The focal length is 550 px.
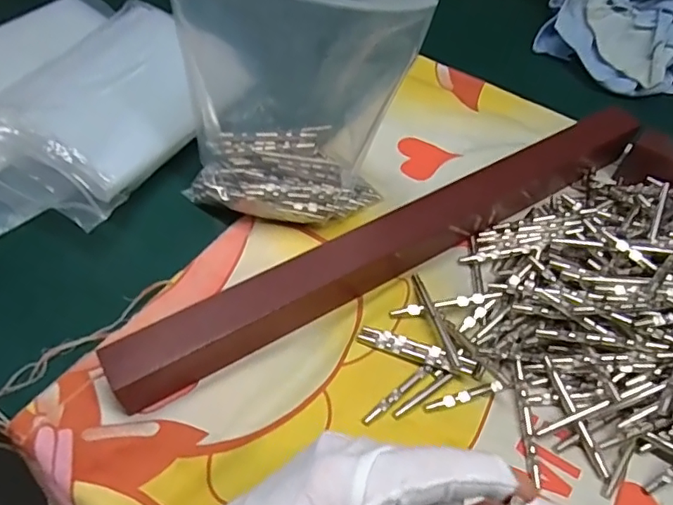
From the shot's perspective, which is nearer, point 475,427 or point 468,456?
point 468,456

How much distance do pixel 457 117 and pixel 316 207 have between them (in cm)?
17.0

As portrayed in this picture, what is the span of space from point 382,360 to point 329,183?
12.4 centimetres

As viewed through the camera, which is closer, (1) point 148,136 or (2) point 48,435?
(2) point 48,435

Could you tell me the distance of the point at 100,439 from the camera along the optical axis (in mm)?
281

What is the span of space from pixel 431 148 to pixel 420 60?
0.104m

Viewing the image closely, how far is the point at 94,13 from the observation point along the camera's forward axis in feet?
1.646

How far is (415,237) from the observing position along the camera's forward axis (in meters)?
0.361

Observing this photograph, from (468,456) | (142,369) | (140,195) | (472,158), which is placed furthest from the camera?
(472,158)

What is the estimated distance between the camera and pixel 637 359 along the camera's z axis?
1.010ft

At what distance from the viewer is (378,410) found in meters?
0.306

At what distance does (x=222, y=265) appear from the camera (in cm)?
35.5

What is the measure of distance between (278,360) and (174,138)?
183 mm

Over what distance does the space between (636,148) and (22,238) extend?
1.409 ft

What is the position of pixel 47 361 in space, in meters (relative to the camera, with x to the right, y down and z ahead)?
(-0.163, 0.061, 0.306)

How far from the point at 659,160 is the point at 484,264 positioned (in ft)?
0.503

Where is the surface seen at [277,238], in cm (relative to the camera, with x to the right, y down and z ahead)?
(-4.1, -1.0, 37.5)

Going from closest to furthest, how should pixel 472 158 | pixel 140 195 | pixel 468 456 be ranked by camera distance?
pixel 468 456 < pixel 140 195 < pixel 472 158

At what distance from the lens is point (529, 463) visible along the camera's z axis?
0.294 metres

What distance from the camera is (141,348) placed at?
276mm

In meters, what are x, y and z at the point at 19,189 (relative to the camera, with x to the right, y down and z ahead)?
(-0.219, -0.043, 0.374)

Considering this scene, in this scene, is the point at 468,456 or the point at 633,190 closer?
the point at 468,456

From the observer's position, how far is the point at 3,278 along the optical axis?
329mm
